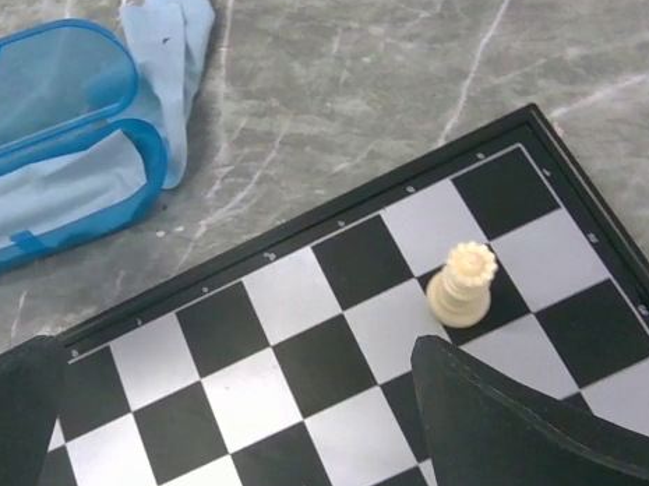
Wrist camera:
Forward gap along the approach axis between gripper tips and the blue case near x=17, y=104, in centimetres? Still 19.9 cm.
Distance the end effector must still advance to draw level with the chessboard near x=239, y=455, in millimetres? 27 mm along the approach axis.
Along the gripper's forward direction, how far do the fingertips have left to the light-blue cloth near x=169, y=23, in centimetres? 25.4 cm from the fingertips.
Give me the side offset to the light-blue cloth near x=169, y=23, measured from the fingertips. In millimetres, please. About 46 mm to the left.
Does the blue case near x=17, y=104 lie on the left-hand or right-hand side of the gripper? I'm going with left.
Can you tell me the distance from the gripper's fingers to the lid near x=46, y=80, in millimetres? It measures 232 mm.
